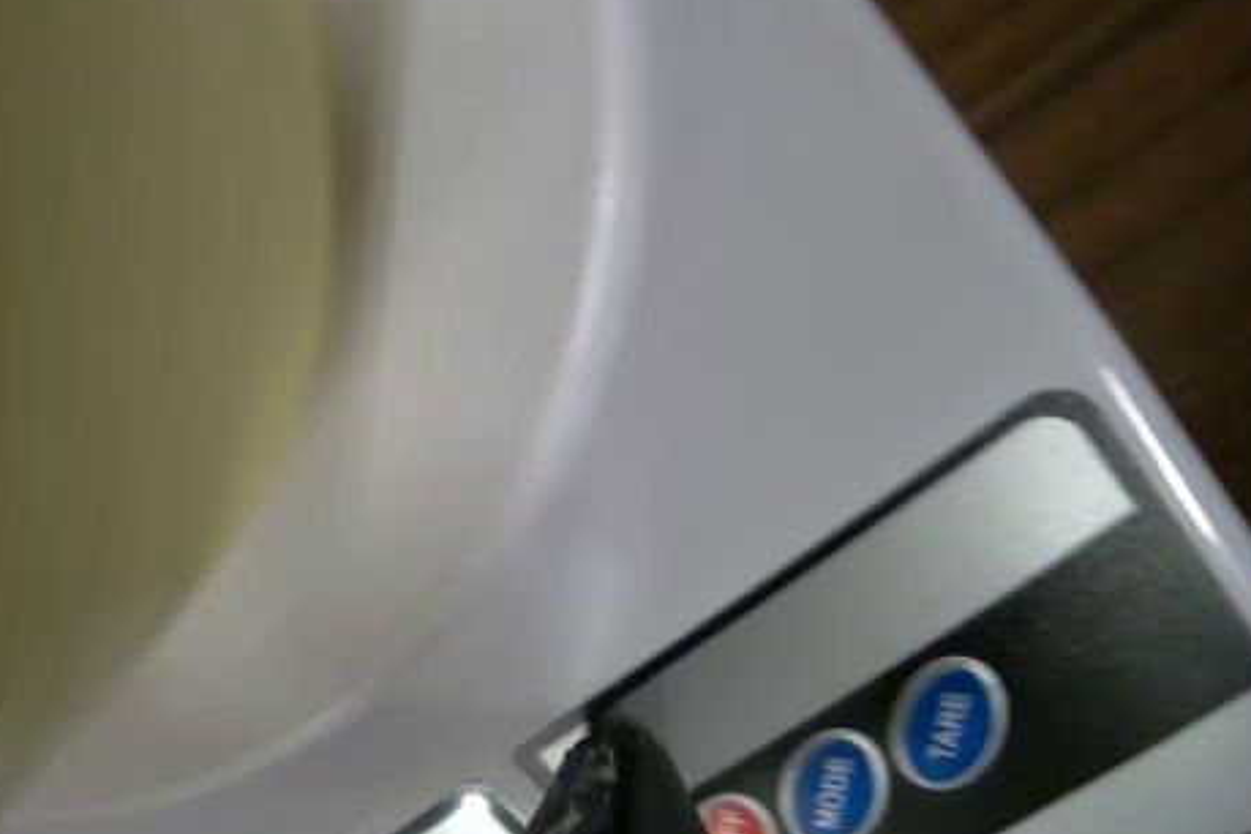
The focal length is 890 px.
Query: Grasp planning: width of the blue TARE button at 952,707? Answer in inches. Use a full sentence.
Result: Measured across, the blue TARE button at 952,707 comes to 0.5 in.
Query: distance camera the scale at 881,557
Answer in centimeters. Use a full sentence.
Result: From where the picture was taken, the scale at 881,557 is about 8.7 cm away.
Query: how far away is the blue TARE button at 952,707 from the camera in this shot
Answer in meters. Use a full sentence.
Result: In camera coordinates, the blue TARE button at 952,707 has a depth of 0.091 m.
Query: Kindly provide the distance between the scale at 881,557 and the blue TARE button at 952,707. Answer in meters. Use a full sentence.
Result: As the crow flies, the scale at 881,557 to the blue TARE button at 952,707 is 0.018 m.
